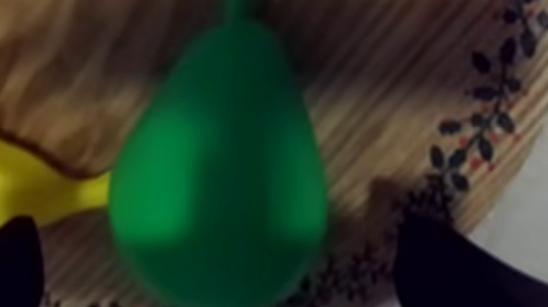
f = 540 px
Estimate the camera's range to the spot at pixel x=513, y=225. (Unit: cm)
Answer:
20.0 centimeters
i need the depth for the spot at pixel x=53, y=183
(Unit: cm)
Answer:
18.1 centimeters
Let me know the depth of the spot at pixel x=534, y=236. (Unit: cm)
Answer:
20.2 centimeters
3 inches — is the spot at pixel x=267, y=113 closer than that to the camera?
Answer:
no
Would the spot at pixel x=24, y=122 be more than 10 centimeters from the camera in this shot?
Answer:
yes
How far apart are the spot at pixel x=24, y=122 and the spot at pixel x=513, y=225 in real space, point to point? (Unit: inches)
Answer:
7.7 inches
